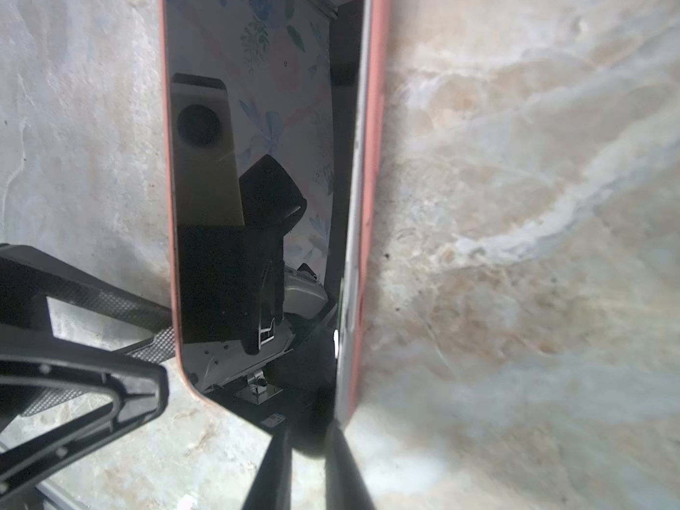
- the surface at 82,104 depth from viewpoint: 5.3 inches
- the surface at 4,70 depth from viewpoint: 5.9 inches
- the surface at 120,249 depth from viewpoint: 5.6 inches
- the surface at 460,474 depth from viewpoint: 4.1 inches
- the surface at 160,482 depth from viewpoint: 6.5 inches
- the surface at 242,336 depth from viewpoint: 4.4 inches
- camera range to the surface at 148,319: 5.0 inches
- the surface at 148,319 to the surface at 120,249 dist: 1.5 inches
